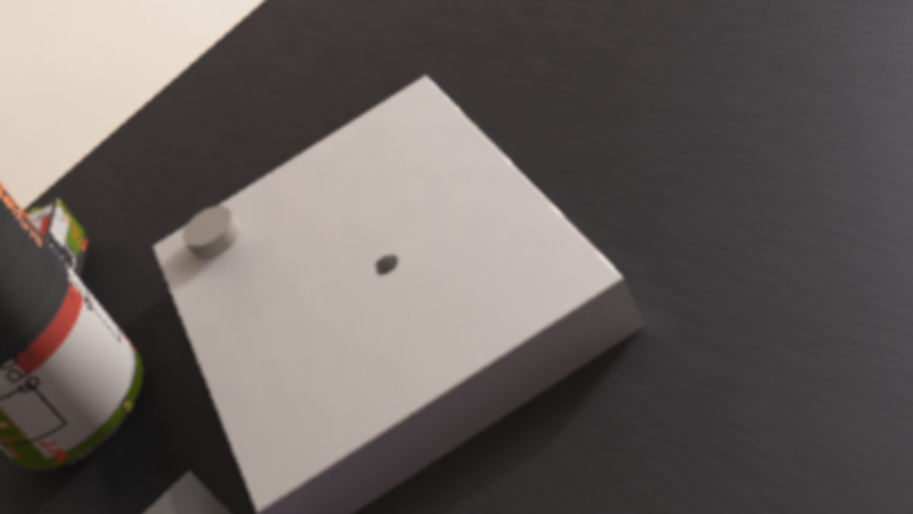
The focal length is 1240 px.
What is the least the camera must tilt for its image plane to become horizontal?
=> about 50 degrees
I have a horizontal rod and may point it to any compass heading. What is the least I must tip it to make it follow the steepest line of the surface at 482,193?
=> about 0 degrees
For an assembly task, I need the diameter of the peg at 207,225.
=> about 2 cm
